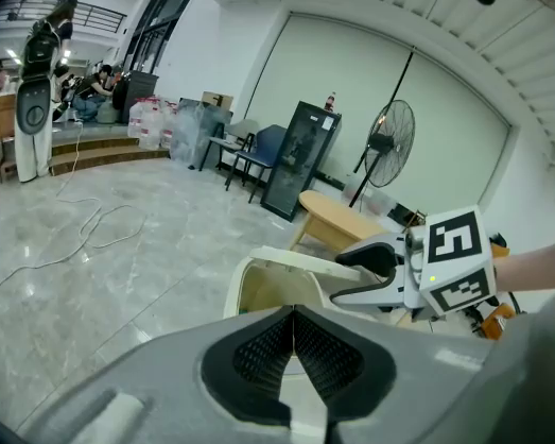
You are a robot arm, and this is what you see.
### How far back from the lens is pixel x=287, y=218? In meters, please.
1.588 meters

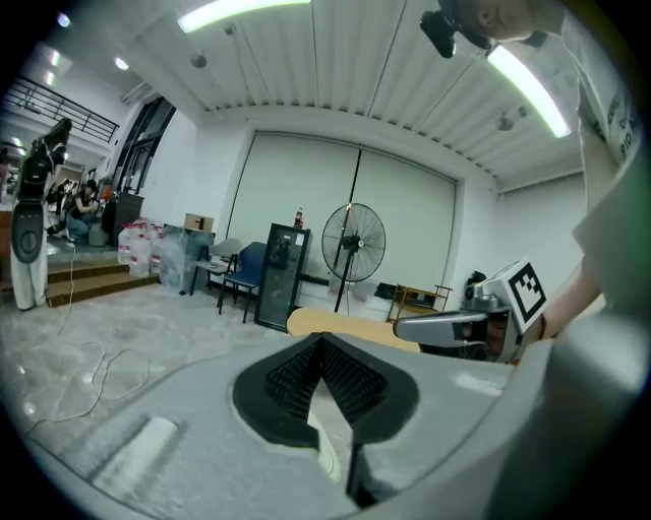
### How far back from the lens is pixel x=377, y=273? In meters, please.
2.166 meters

